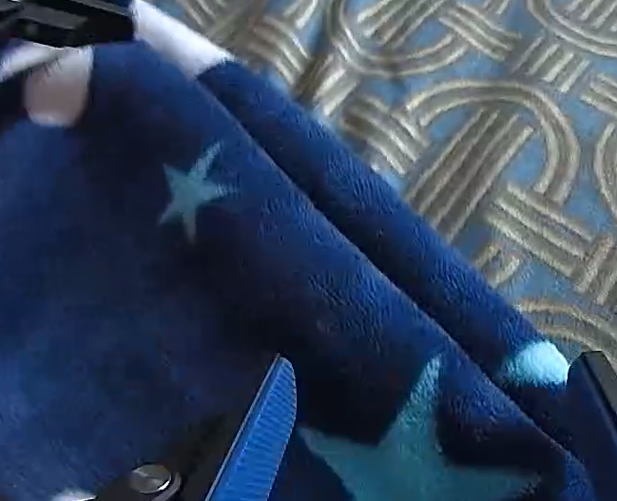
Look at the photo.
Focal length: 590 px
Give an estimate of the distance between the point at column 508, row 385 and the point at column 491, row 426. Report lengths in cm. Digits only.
1.2
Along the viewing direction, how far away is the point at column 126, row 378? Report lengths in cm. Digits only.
14.4
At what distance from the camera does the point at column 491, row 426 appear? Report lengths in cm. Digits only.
11.2
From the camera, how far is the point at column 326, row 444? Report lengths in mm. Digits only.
125
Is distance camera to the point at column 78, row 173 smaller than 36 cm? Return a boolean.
true
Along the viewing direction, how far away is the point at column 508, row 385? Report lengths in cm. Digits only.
12.1
